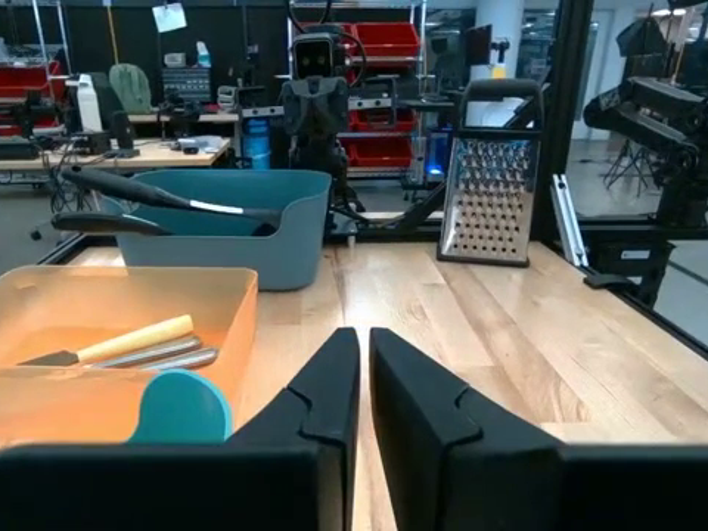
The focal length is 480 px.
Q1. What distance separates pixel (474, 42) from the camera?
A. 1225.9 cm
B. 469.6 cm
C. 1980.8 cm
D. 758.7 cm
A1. B

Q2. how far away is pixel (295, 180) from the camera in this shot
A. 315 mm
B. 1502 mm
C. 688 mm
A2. C

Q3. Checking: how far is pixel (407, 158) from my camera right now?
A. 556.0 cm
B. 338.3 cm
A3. A

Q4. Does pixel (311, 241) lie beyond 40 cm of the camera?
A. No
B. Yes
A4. B

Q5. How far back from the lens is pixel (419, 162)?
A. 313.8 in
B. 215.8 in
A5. B

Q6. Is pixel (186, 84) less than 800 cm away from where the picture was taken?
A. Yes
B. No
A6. A

